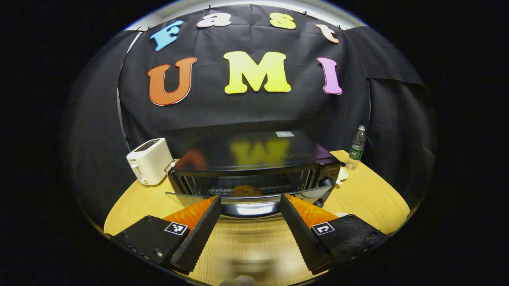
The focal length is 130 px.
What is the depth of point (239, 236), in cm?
22.0
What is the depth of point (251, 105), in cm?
55.8
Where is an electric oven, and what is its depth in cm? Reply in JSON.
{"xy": [254, 167], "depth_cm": 19.6}
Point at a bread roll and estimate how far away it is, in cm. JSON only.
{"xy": [245, 191], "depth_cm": 25.2}
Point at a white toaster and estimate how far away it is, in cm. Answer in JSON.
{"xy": [149, 161], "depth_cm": 33.4}
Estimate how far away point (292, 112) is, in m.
0.589
